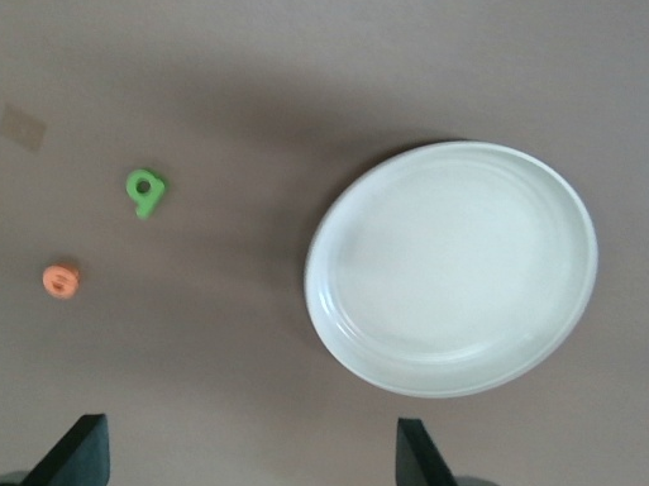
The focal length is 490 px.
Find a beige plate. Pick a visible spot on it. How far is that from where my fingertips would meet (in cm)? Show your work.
Where the fingertips would meet: at (256, 428), depth: about 16.4 cm
Beige plate: at (453, 268), depth: about 35.9 cm
Ahead = object depth - fingertip depth = 35.9 - 16.4 = 19.5 cm
Right of the fingertips: about 13.2 cm
Down from the fingertips: about -4.6 cm
Distance = sqrt(ahead^2 + right^2 + down^2) = sqrt(19.5^2 + 13.2^2 + (-4.6)^2) = 24.0 cm
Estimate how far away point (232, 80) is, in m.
0.316
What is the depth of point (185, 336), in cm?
40.0
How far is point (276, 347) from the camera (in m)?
0.400
